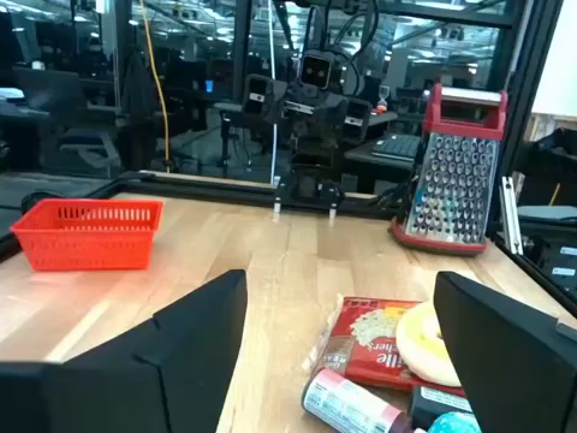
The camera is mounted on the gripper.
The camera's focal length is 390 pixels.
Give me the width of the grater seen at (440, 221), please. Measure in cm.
12.8 centimetres.
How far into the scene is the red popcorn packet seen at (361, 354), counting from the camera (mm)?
347 millimetres.
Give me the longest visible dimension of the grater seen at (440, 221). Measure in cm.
25.7 centimetres.
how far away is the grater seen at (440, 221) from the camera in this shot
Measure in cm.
62.1 centimetres.
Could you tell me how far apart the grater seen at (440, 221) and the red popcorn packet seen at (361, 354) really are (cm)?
34.2 centimetres.
